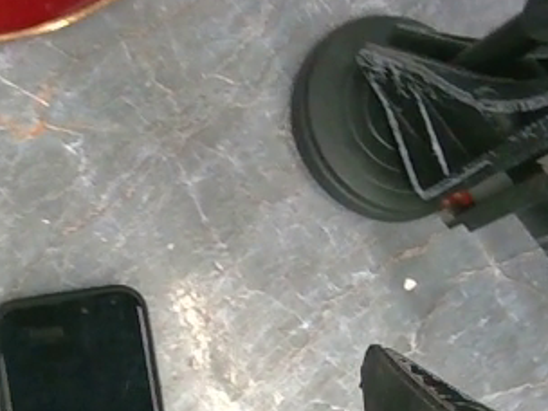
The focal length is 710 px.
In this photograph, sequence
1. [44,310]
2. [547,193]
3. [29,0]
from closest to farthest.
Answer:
[547,193] → [44,310] → [29,0]

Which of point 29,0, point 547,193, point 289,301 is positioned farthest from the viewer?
point 289,301

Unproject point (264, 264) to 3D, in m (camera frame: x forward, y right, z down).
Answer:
(0.371, -0.006, 0.031)

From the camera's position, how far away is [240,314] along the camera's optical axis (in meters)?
0.362

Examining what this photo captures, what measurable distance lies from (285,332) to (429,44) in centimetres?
15.9

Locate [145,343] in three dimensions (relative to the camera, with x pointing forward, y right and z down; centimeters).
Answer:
(33.7, -6.3, 6.7)

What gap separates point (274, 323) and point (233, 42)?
0.490 feet

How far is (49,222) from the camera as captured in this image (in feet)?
1.094

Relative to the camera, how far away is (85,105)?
1.141ft

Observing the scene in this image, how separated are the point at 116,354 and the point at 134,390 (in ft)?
0.065

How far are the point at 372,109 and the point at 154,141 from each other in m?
0.115

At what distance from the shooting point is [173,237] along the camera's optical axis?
1.164 ft

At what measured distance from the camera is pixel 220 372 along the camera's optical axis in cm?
35.4

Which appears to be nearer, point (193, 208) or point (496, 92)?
point (496, 92)

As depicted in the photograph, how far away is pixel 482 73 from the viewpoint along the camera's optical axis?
1.079ft

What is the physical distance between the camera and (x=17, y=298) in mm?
315

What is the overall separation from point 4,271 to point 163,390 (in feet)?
0.319

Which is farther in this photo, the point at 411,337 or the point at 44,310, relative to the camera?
the point at 411,337

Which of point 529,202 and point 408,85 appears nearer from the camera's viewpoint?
point 529,202

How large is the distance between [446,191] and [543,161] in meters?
0.067

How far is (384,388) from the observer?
0.430ft

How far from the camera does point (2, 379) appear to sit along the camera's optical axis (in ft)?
1.011

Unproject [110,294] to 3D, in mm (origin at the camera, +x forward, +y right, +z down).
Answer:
(331, -78, 43)
